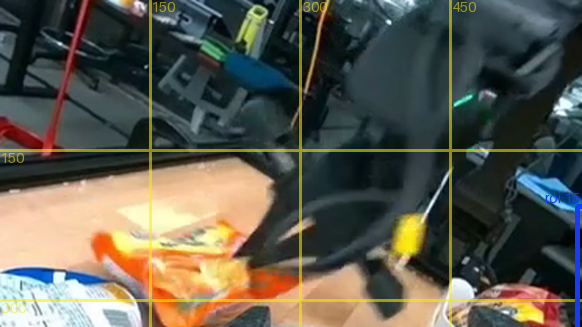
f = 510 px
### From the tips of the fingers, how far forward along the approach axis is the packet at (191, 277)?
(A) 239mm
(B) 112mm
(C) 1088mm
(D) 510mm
A

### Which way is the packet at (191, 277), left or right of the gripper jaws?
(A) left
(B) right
A

